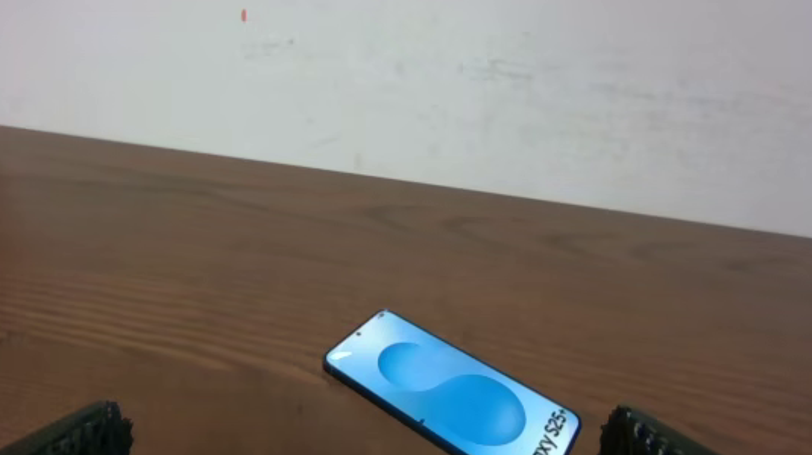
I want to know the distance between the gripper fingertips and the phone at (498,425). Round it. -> 0.23 m.
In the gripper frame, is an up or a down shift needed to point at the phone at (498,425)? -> Down.
